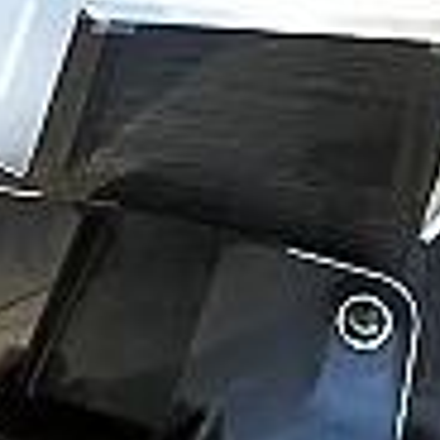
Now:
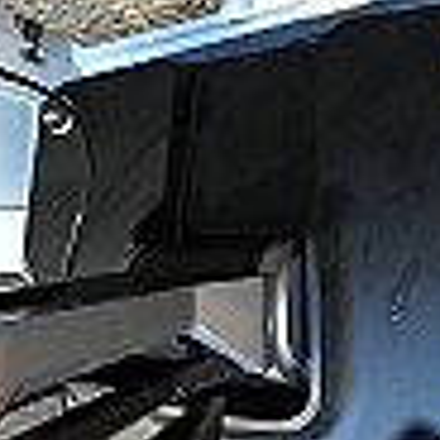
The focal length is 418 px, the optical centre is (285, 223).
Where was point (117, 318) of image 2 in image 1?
out of view
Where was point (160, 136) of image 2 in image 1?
[45, 283]
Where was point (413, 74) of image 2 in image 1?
[287, 320]
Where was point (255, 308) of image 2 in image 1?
out of view
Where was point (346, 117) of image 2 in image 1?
[220, 337]
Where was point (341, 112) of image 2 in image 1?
[218, 331]
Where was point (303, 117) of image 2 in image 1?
[189, 308]
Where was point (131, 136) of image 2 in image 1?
[17, 271]
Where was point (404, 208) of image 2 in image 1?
out of view
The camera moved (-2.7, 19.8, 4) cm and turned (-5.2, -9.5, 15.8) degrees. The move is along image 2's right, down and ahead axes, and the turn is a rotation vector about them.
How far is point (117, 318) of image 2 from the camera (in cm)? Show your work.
Same point in image 1: out of view, so can't triangulate
Depth ≈ 20.8 cm
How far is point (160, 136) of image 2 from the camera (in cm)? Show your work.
Same point in image 1: (45, 283)
Lens distortion: small
Corrected for the turn = (45, 283) rotated by (5.2, 9.5, -15.8) degrees = (149, 291)
Parallax in y = 291 - 136 = 155 px
Pixels from centre = 291 - 223 = 68 px
Depth = (focal length * move down - pixels from centre * move ahead) / parallax = (418 * 19.8 - 68 * 4) / 155 = (8276.4 - 272) / 155 = 8004.4 / 155 = 51.6 cm
